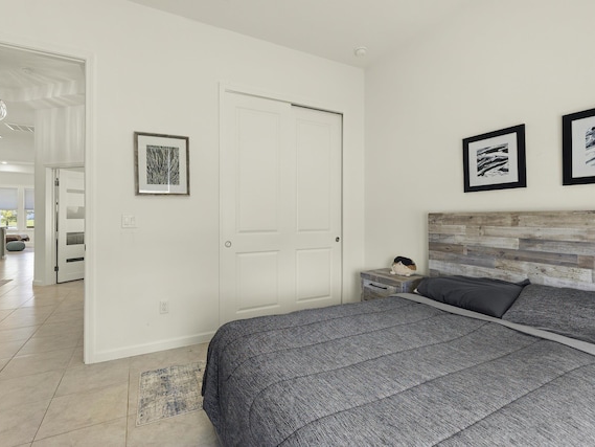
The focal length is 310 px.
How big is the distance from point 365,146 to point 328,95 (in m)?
0.70

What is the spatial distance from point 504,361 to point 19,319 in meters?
4.44

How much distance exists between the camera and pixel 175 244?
2667 millimetres

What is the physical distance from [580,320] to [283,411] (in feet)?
5.06

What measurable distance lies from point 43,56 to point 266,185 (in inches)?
77.2

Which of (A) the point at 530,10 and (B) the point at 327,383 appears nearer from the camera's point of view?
(B) the point at 327,383

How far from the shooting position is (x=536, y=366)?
4.01ft

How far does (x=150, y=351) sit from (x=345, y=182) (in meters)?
2.54

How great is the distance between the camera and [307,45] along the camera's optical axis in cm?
310

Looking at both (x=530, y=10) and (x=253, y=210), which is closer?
(x=530, y=10)

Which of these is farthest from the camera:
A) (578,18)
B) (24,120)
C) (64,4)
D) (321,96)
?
(24,120)

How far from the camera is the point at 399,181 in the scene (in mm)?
3149

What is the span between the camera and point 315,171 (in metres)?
3.40

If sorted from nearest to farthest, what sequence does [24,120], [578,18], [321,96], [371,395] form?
1. [371,395]
2. [578,18]
3. [321,96]
4. [24,120]

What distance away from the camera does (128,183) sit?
250cm

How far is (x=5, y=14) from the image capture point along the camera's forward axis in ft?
6.90

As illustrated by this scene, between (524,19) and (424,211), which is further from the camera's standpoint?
(424,211)

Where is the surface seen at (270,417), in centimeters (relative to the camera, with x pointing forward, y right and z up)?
(94, -8, -58)

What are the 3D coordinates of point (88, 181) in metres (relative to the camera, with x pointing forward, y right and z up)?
(2.36, -1.61, 0.32)

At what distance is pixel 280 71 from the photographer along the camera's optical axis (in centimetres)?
312

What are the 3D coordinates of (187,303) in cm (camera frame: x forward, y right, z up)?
(273, -97, -70)

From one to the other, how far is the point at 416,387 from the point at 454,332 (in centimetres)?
66

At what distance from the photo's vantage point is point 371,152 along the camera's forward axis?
352 centimetres
